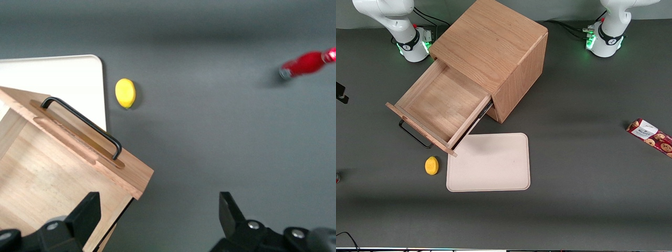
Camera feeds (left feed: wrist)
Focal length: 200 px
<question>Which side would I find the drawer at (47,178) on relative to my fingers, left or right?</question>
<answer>To center on the drawer at (47,178), the arm must translate left.</answer>
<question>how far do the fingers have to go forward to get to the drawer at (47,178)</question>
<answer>The axial distance from the jaws to the drawer at (47,178) is 7.8 inches.</answer>
